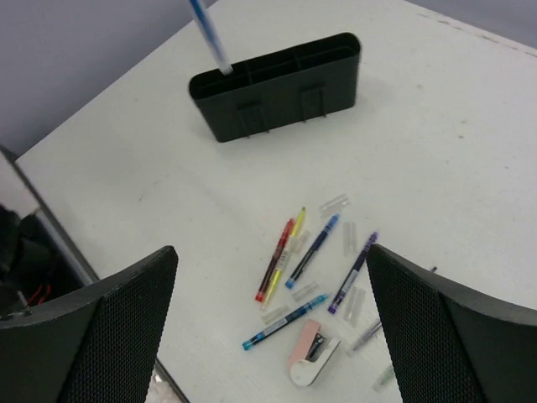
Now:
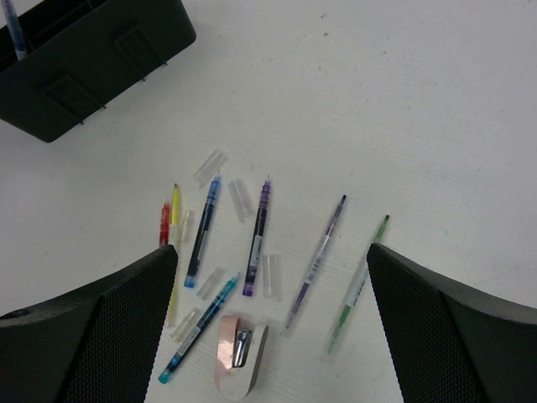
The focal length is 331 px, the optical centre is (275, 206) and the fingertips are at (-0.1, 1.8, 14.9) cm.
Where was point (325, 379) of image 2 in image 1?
out of view
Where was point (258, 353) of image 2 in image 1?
[328, 358]
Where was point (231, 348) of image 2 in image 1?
[308, 345]
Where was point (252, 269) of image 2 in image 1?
[341, 294]
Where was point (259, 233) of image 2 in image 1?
[357, 269]
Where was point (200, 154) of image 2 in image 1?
[330, 192]
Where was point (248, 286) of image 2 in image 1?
[334, 305]
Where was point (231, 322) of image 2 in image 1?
[313, 326]
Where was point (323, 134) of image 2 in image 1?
[433, 213]
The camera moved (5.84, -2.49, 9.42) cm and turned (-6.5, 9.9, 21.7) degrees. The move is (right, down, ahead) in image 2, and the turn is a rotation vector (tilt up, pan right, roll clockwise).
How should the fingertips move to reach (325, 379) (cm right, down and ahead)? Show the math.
Same point in image 1: out of view, so can't triangulate
Estimated depth ~ 28.8 cm
Right of the camera ~ 4.5 cm
Down from the camera ~ 15.2 cm
Offset = (right, down, depth) - fingertips = (4.5, 15.2, 28.8) - (-0.1, 1.8, 14.9) = (4.6, 13.4, 13.9) cm
If I closed now, would that point be between the fingertips? no
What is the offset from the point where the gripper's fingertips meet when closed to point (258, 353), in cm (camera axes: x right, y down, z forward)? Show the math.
Same point in image 1: (328, 358)
Lens distortion: small
With the camera's turn undone = (328, 358) rotated by (6.5, -9.9, -21.7) degrees = (313, 295)
Disparity in y = 295 - 353 = -58 px
Pixels from centre = 295 - 206 = 89 px
Depth = (focal length * move down - pixels from centre * move ahead) / disparity = (331 * (-2.49) - 89 * 9.42) / (-58) = (-824.19 - 838.38) / (-58) = -1662.57 / (-58) = 28.7 cm
Right of the camera = (x - centre x) * depth / focal length = (258 - 275) * 28.7 / 331 = -1.5 cm
Down from the camera = (y - centre y) * depth / focal length = (353 - 206) * 28.7 / 331 = 12.7 cm
Offset = (right, down, depth) - fingertips = (-1.5, 12.7, 28.7) - (-0.1, 1.8, 14.9) = (-1.4, 10.9, 13.8) cm
If I closed now, would that point be between the fingertips? no
